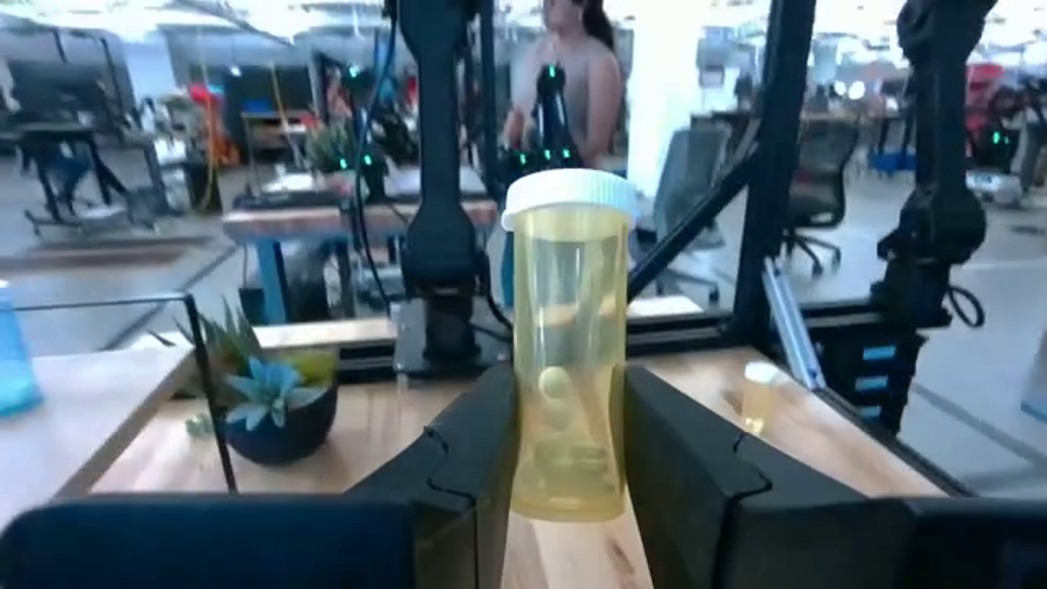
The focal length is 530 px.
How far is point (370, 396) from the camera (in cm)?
56.0
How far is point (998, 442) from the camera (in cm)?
173.3
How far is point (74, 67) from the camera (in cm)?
421.3
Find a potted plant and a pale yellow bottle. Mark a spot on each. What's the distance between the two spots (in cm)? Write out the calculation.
Potted plant: pixel (274, 386), depth ≈ 40.8 cm
Pale yellow bottle: pixel (568, 218), depth ≈ 10.1 cm
Offset across the image ≈ 22.0 cm
Depth offset = 40.8 - 10.1 = 30.7 cm
Distance = √(offset across the image² + depth offset²) = √(22.0² + 30.7²) = 37.8 cm
